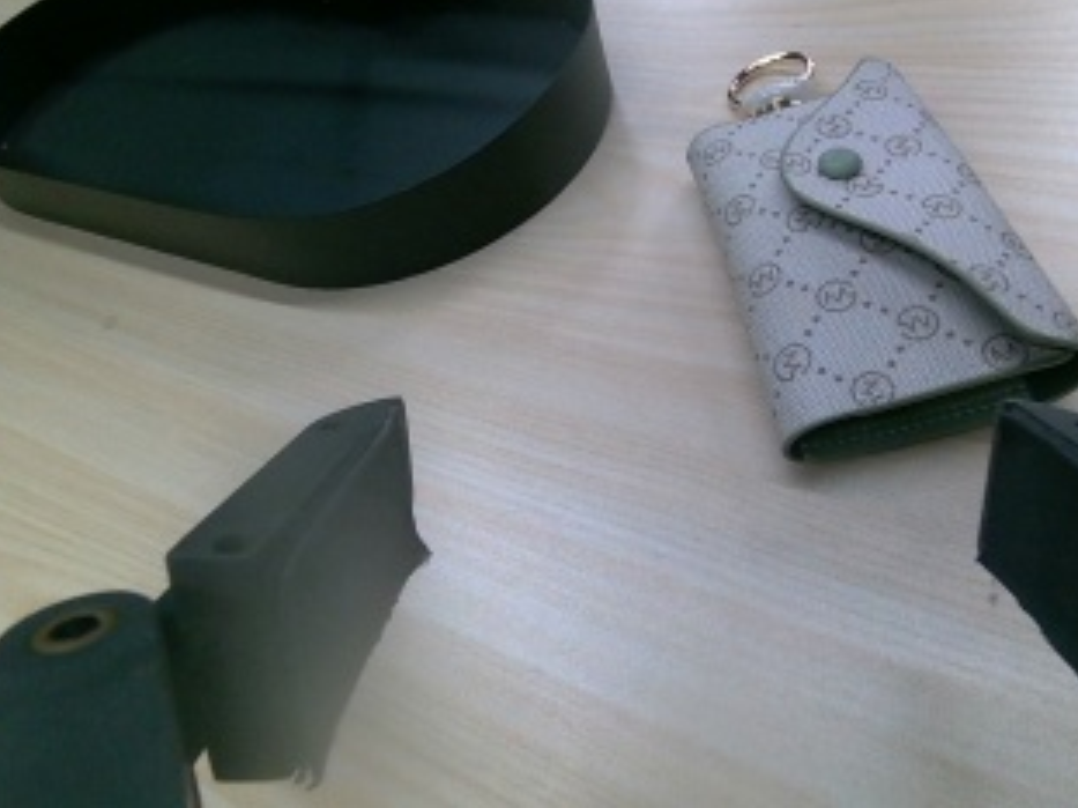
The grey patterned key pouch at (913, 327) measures 2.3 in across.
